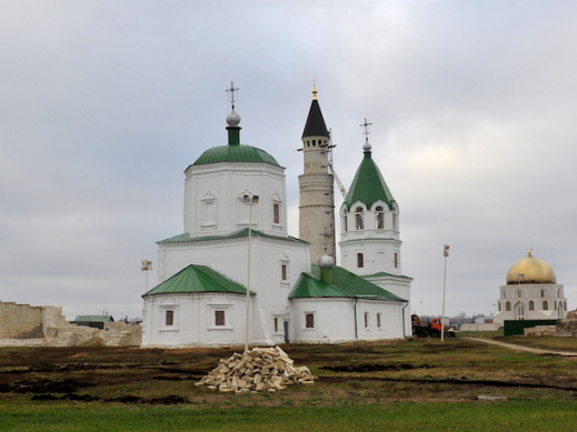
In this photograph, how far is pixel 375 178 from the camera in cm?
7311

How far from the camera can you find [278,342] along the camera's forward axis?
50244 mm

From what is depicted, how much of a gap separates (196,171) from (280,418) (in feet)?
131

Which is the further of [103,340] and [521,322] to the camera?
[521,322]

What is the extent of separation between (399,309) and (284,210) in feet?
40.3

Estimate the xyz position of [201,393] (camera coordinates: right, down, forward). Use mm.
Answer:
(-2269, 4653, 21210)

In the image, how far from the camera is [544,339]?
185ft

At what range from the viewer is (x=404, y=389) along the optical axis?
2153 centimetres

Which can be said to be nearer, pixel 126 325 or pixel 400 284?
pixel 126 325

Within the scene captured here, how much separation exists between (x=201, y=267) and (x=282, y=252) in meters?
5.52

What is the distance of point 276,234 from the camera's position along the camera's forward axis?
2149 inches

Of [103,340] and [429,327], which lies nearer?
[103,340]

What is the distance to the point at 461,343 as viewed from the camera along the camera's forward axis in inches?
1936

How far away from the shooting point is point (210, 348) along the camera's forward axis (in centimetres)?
4517

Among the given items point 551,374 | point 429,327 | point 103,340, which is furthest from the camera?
point 429,327

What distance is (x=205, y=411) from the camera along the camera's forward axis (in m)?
17.1

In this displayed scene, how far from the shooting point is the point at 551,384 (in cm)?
2183

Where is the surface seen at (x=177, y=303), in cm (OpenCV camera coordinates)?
(-641, 507, 4681)

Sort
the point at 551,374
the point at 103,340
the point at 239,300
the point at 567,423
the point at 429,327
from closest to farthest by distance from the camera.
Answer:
1. the point at 567,423
2. the point at 551,374
3. the point at 239,300
4. the point at 103,340
5. the point at 429,327

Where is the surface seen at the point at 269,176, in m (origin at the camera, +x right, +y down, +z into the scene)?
(-1.27, -2.66, 54.43)

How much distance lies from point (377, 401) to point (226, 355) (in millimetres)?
21268

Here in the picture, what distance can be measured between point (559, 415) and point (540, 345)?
32241mm

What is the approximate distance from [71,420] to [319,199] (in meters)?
56.0
